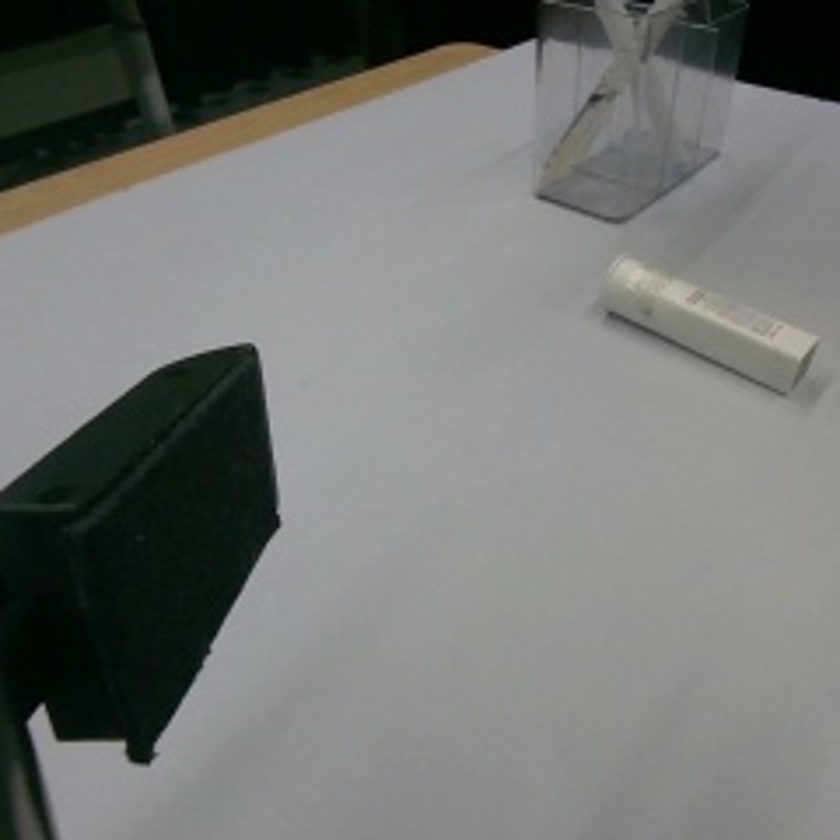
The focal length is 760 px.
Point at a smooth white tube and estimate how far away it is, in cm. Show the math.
Position in the image: (733, 334)
Edge pixels: (607, 282), (804, 366)
Size in the image = √((804 − 607)² + (366 − 282)²) = 214 px
Physical size ≈ 8.9 cm
Distance = focal length × physical size ÷ size in the image = 760 × 8.9 ÷ 214 = 31.6 cm
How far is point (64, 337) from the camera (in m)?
0.322
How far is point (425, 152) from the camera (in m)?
0.481
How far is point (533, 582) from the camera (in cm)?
23.0
